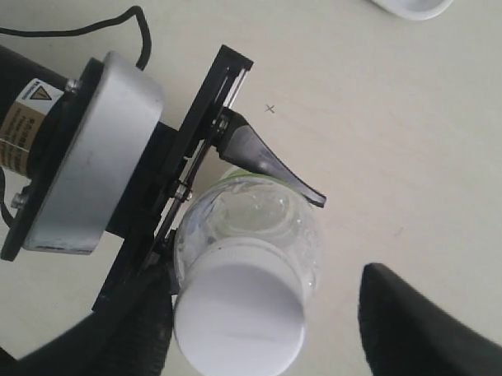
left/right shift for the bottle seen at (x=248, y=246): left by 0.2 inches
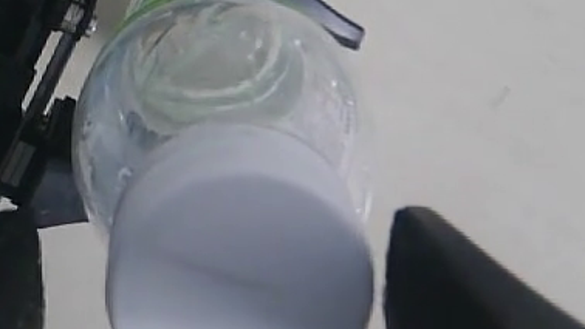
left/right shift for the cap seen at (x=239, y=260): right by 0.1 inches
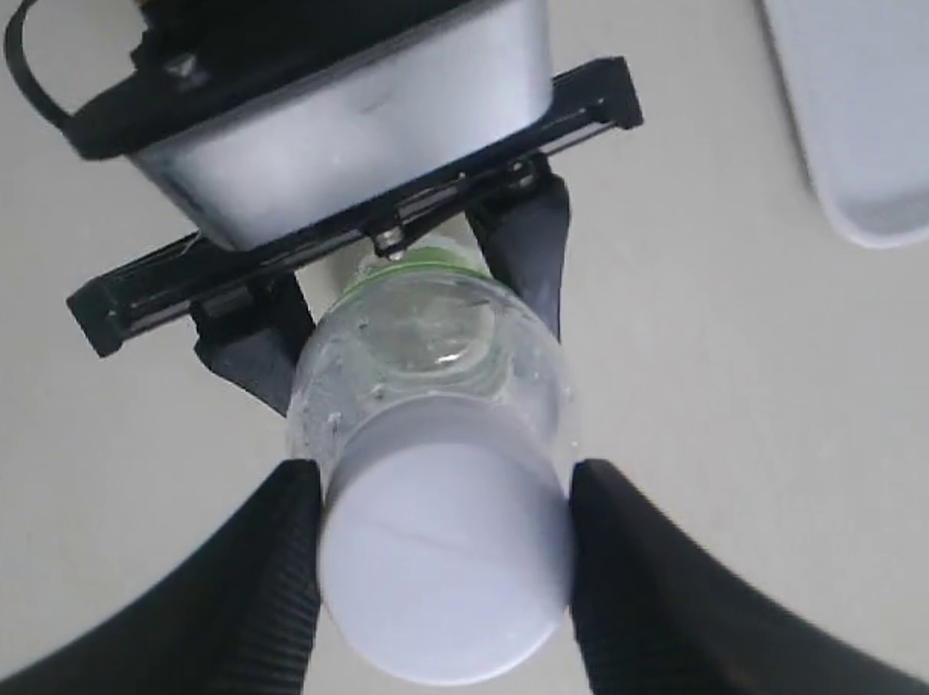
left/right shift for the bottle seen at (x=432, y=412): left by 0.1 inches
